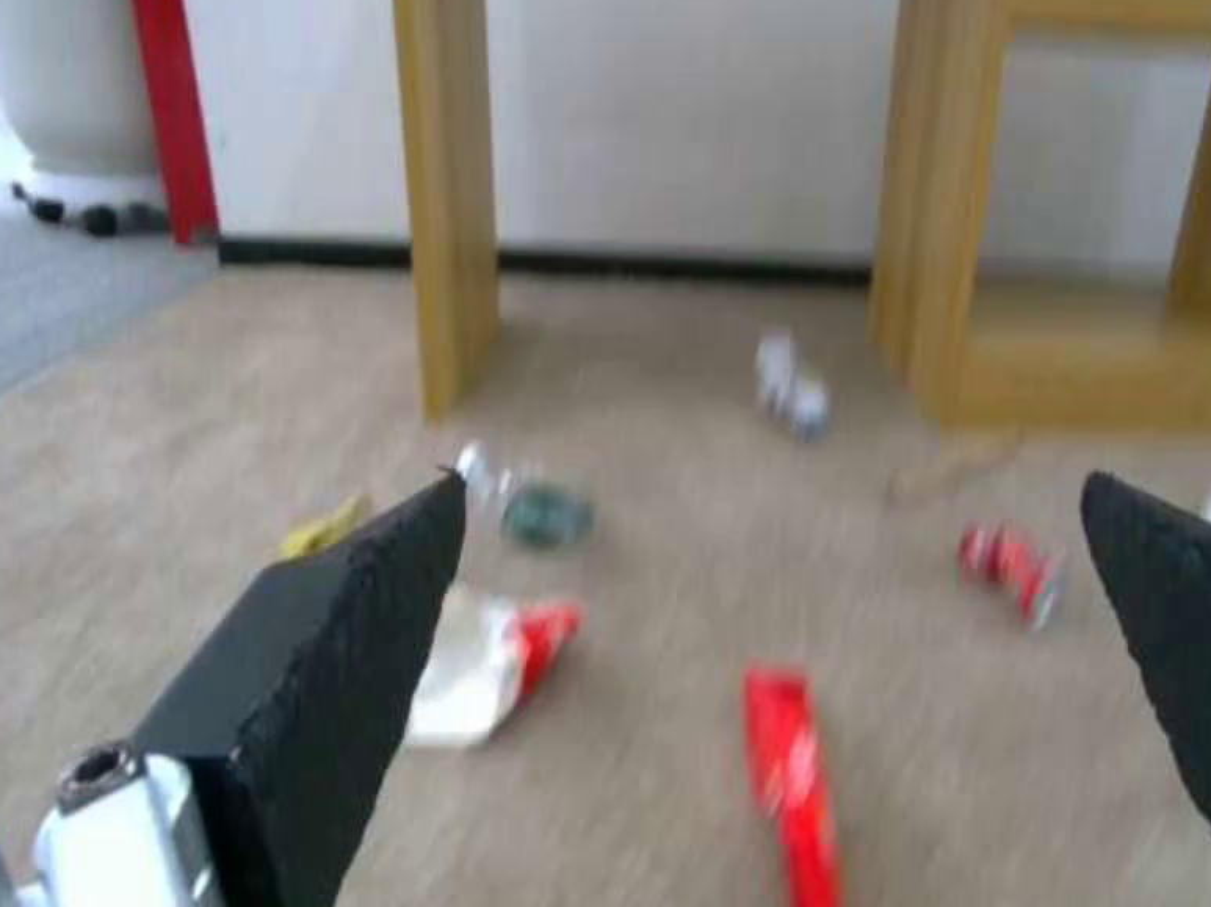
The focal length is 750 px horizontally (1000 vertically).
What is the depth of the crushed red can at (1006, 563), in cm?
69.1
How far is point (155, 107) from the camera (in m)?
1.478
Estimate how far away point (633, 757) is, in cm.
54.0
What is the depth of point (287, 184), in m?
1.420
